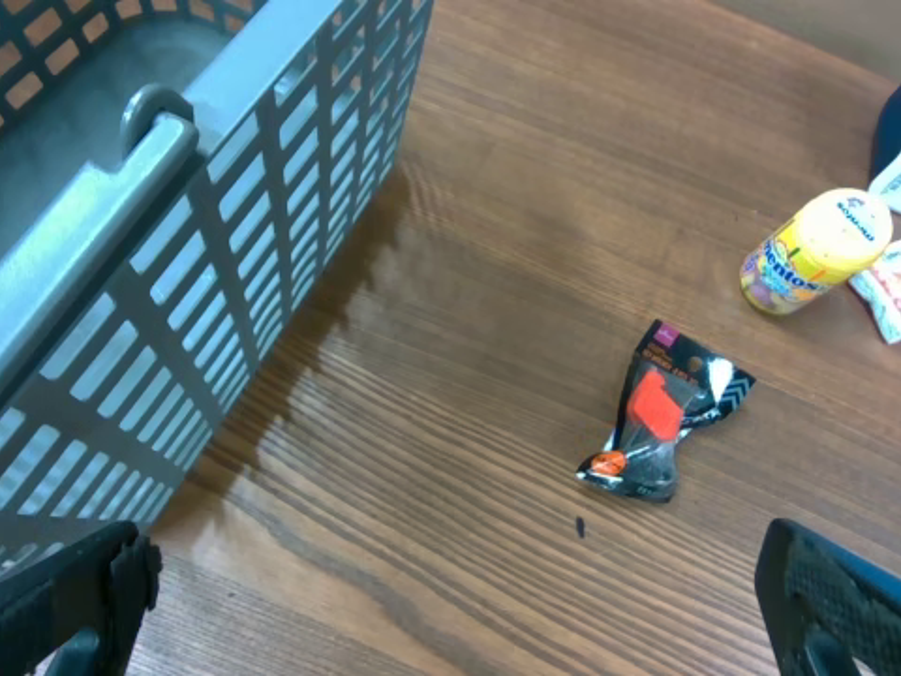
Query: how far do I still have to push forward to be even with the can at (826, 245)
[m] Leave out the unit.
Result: 0.316
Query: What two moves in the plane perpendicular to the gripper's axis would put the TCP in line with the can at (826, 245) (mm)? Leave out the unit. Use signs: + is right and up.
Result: 246, -48
